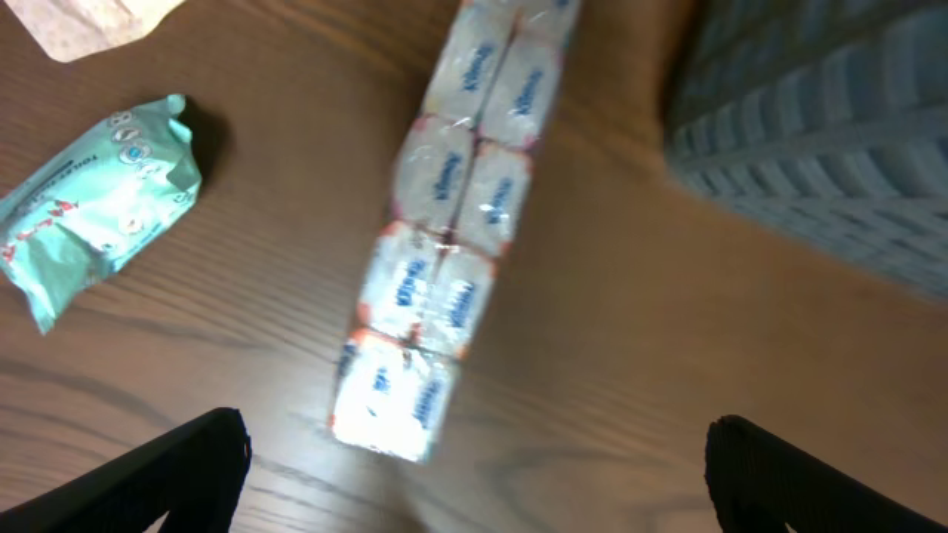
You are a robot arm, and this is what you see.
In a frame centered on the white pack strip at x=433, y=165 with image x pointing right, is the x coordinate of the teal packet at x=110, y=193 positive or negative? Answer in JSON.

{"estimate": "negative"}

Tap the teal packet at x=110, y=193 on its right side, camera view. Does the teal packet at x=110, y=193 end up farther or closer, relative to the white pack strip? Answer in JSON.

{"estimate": "farther"}

